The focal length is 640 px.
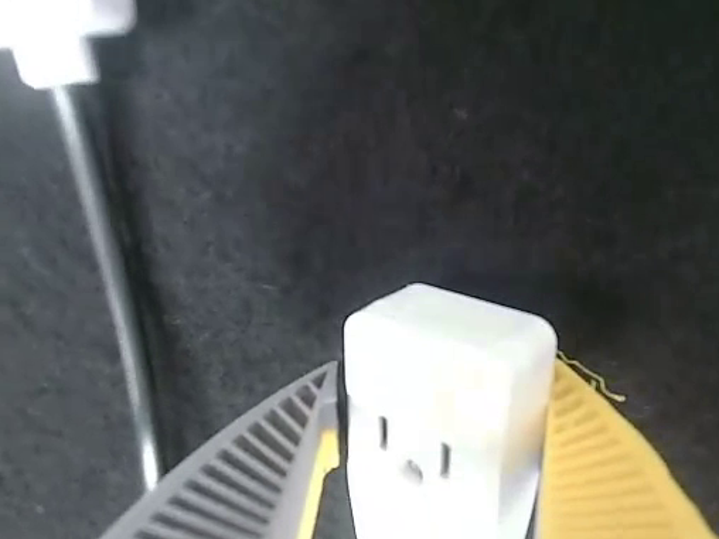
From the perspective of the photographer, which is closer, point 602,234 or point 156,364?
point 602,234

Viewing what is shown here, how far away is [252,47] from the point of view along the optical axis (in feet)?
0.384

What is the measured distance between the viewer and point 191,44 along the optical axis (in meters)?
0.119

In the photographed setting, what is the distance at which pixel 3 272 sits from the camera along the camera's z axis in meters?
0.138

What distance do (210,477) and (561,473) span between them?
5.3 cm

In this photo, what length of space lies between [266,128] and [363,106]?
0.73 inches

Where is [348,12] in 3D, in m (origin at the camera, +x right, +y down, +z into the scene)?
(-0.002, -0.044, 0.113)

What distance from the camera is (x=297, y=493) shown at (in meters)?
0.094

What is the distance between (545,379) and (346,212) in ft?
0.158

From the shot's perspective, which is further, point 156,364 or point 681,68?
point 156,364

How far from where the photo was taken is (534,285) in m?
0.121

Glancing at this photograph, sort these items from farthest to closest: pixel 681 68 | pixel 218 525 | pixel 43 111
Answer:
pixel 43 111, pixel 681 68, pixel 218 525

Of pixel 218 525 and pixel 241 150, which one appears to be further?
pixel 241 150

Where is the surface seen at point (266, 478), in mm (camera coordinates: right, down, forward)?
(-14, 31, 94)

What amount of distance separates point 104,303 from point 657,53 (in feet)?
0.380

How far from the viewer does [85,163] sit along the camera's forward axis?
0.414 ft

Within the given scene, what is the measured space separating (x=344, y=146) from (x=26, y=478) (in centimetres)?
11.0

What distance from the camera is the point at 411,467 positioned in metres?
0.107

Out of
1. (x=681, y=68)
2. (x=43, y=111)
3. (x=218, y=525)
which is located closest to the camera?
(x=218, y=525)

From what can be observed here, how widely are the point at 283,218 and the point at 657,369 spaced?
78mm

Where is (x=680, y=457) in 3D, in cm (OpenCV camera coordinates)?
(6.5, 3.8, 12.5)

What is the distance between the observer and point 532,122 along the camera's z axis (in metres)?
0.113

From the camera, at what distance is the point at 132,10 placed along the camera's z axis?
0.372 ft
